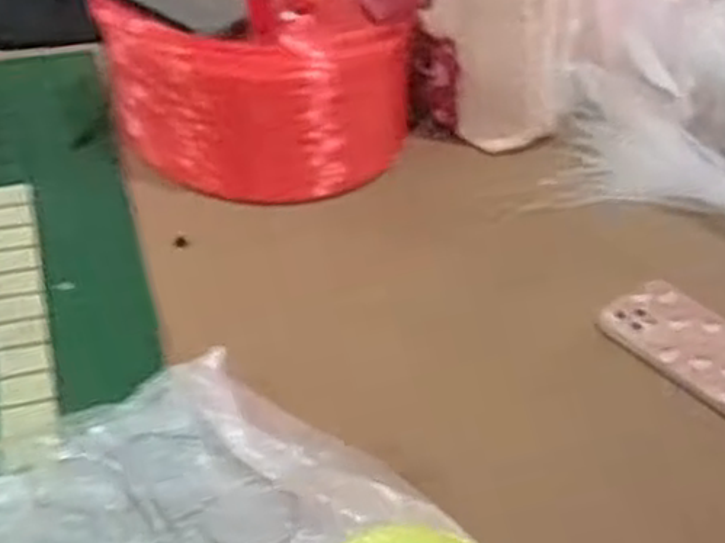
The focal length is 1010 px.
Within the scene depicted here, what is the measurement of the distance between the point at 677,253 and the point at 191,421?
44.4 cm

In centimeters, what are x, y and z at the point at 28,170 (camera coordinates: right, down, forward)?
(-28.9, -8.4, 93.8)

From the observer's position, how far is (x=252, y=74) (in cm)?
88.6

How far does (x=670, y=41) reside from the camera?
944mm

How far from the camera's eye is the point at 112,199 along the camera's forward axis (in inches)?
35.57

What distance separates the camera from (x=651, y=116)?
3.004ft

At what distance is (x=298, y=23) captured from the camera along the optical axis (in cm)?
88.8

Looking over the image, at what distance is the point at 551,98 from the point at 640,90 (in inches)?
3.16

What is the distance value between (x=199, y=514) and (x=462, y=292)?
0.260 metres

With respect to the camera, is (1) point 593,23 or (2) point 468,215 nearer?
(2) point 468,215

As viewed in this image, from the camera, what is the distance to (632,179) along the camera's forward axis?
0.957 meters

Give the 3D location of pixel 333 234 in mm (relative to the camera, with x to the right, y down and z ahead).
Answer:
(-25, -32, 956)

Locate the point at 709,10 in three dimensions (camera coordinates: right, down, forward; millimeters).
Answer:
(313, -232, 921)

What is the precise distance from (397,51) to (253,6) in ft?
0.397

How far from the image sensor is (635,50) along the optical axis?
3.033 feet

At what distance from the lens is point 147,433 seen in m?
0.638

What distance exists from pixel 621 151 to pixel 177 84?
404mm

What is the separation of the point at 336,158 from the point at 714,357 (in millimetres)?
384

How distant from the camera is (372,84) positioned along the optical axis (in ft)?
2.918
